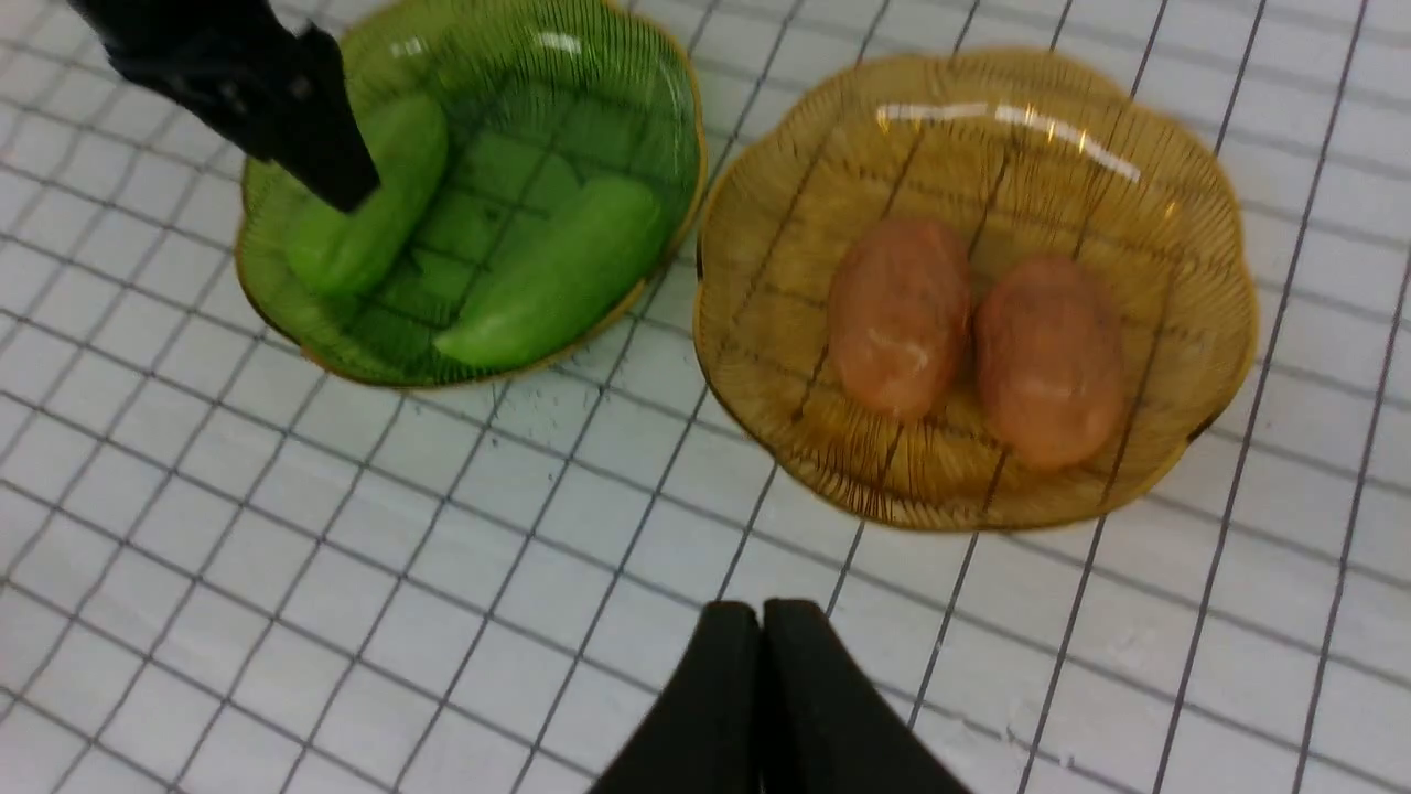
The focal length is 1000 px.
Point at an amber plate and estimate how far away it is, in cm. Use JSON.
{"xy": [992, 139], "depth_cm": 51.6}
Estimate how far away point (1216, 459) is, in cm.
45.7
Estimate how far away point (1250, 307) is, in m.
0.435
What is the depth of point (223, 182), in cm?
61.1
